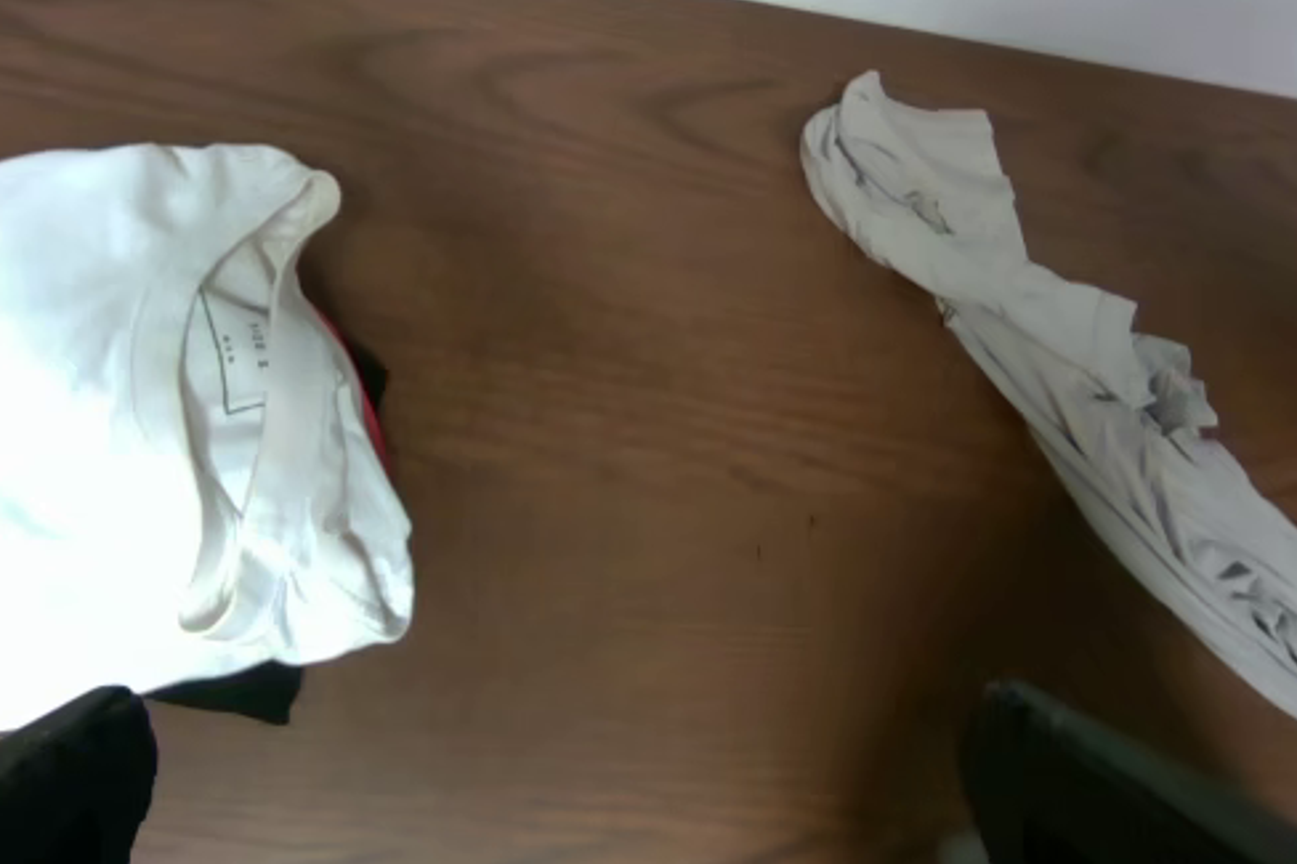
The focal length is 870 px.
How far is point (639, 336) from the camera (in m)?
0.509
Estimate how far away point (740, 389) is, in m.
0.511
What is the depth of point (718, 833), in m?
0.433
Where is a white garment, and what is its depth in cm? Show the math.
Pixel: (1279, 604)
Edge pixels: (1069, 488), (1195, 381)
Span in the image = sqrt((1195 - 1069)^2 + (488 - 381)^2) = 165 px
Physical span ≈ 9.4 cm
Depth = focal length * physical span / span in the image = 870 * 9.4 / 165 = 49.6 cm
